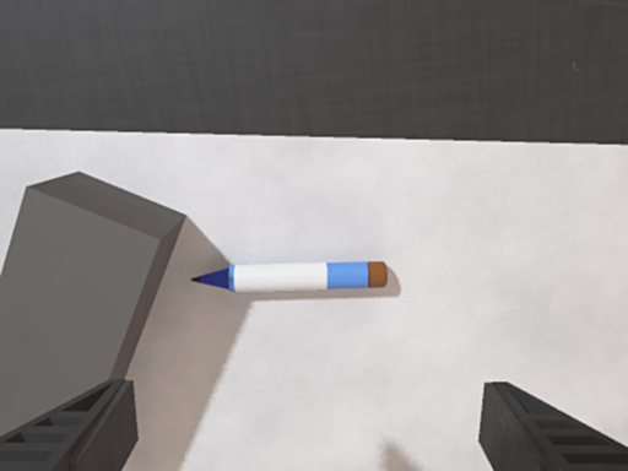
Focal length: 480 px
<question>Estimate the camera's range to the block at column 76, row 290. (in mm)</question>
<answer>roughly 173 millimetres</answer>
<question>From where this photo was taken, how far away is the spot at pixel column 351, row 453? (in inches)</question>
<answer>roughly 9.5 inches</answer>
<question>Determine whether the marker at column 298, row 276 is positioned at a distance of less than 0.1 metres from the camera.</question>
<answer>no</answer>
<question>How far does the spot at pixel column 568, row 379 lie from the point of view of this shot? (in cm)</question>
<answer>roughly 23.4 centimetres</answer>
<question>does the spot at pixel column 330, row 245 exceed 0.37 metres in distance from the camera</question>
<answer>no</answer>
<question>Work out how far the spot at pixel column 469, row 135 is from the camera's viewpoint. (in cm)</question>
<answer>roughly 20.2 centimetres</answer>
